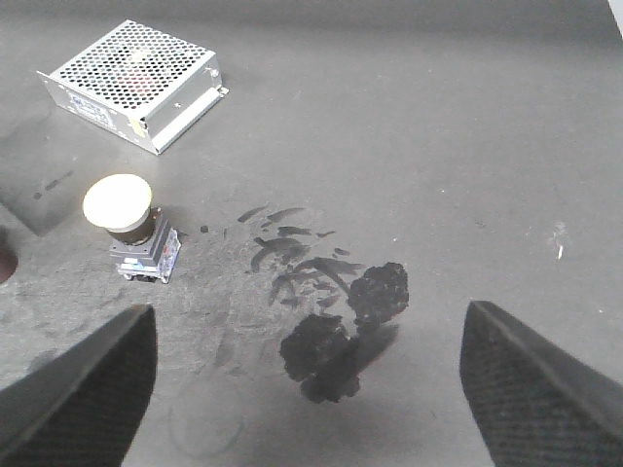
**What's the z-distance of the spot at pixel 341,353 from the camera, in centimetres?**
about 30.4cm

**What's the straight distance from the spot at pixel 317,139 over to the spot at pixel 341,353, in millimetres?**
about 190mm

